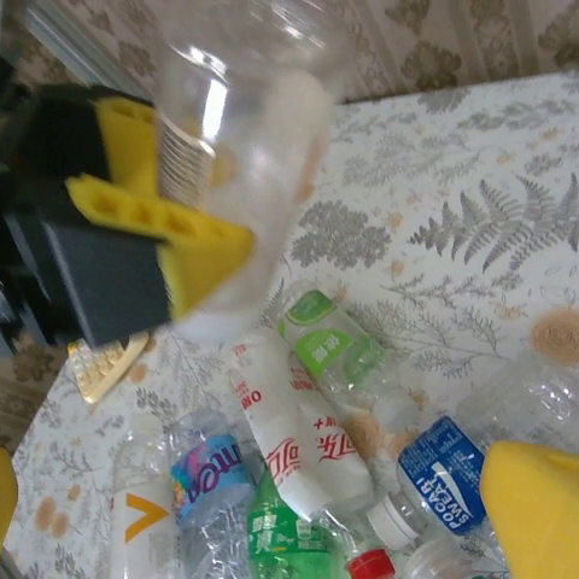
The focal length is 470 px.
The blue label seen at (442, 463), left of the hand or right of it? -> right
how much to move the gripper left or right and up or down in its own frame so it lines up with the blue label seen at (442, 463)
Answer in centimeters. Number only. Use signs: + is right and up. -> (12.4, -15.1)
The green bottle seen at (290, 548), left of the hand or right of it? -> right
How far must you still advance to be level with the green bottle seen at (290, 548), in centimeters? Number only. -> 15.4
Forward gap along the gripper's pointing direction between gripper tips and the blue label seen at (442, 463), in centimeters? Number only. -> 14.9
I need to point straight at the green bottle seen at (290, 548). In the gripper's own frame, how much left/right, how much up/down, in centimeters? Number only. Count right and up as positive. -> (3.3, -23.6)
